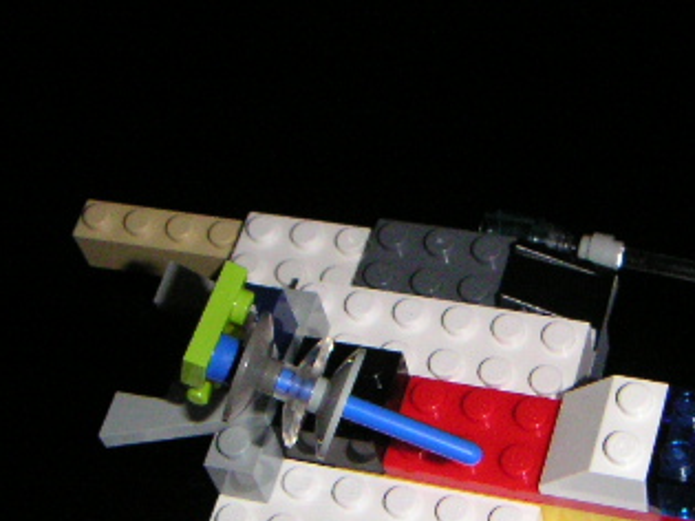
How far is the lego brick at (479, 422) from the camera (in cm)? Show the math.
Opposite edges: (400, 411), (551, 439)
Physical span ~ 2.3 cm
Span in the image = sqrt((551 - 400)**2 + (439 - 411)**2) = 154 px
Focal length ~ 1630 px
Depth = focal length * physical span / span in the image = 1630 * 2.3 / 154 = 24.3 cm
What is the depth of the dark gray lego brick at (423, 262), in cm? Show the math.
Opposite edges: (364, 249), (505, 270)
Physical span ~ 2.3 cm
Span in the image = sqrt((505 - 364)**2 + (270 - 249)**2) = 143 px
Depth = focal length * physical span / span in the image = 1630 * 2.3 / 143 = 26.2 cm
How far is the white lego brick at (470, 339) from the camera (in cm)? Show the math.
Opposite edges: (326, 317), (594, 360)
Physical span ~ 4.3 cm
Span in the image = sqrt((594 - 326)**2 + (360 - 317)**2) = 271 px
Depth = focal length * physical span / span in the image = 1630 * 4.3 / 271 = 25.9 cm
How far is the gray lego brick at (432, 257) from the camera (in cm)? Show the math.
Opposite edges: (363, 250), (504, 271)
Physical span ~ 2.3 cm
Span in the image = sqrt((504 - 363)**2 + (271 - 250)**2) = 143 px
Depth = focal length * physical span / span in the image = 1630 * 2.3 / 143 = 26.2 cm
